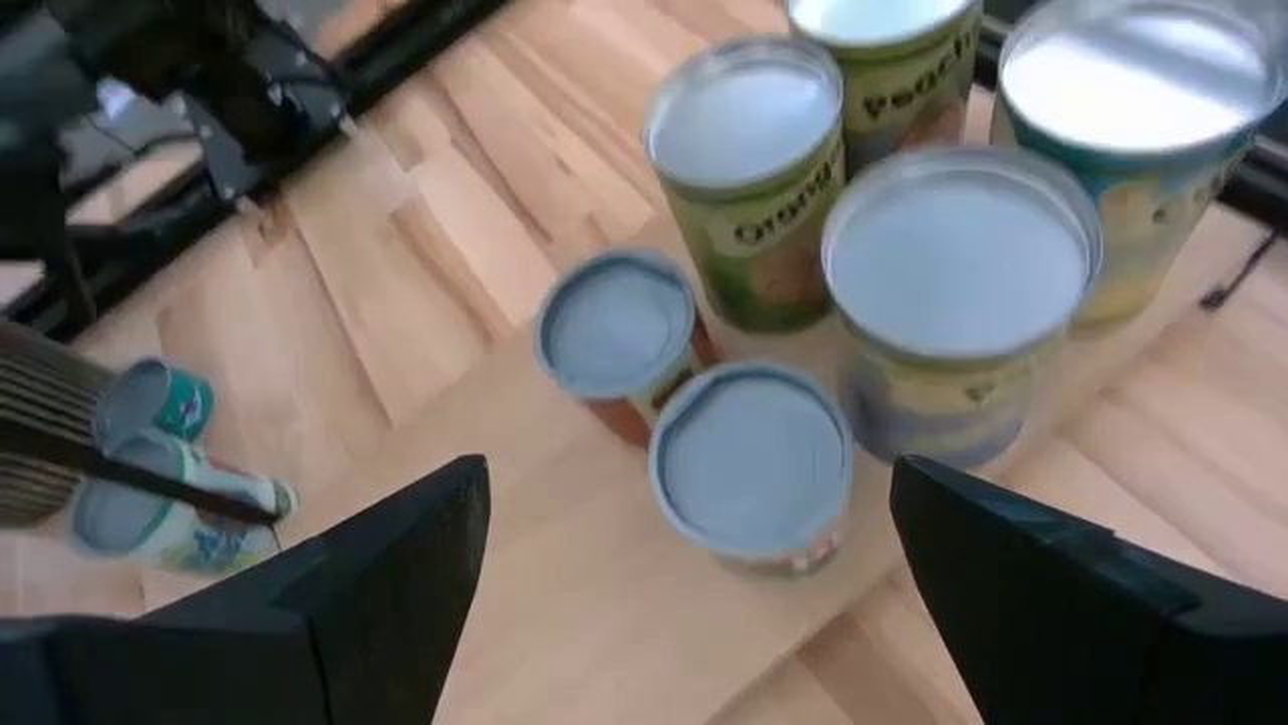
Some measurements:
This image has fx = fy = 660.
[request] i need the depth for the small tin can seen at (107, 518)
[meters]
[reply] From the viewpoint of this photo, the small tin can seen at (107, 518) is 0.317 metres away.
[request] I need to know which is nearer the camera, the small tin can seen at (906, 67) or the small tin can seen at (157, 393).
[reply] In the depth comparison of the small tin can seen at (906, 67) and the small tin can seen at (157, 393), the closer one is the small tin can seen at (906, 67).
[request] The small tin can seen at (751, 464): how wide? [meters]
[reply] Edge to edge, the small tin can seen at (751, 464) spans 0.064 metres.
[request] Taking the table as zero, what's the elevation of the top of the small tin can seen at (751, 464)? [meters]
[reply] Measured up from the table, the highest point of the small tin can seen at (751, 464) is at 0.100 metres.
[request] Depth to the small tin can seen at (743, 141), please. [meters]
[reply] The image puts the small tin can seen at (743, 141) at a depth of 0.214 metres.
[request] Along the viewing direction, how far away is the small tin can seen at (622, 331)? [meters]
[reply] Relative to the camera, the small tin can seen at (622, 331) sits at a depth of 0.249 metres.
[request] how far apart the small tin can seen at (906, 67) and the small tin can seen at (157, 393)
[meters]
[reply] The real-world distance between the small tin can seen at (906, 67) and the small tin can seen at (157, 393) is approximately 0.470 metres.
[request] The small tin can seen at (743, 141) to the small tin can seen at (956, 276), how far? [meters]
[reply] Going straight from the small tin can seen at (743, 141) to the small tin can seen at (956, 276) covers 0.082 metres.
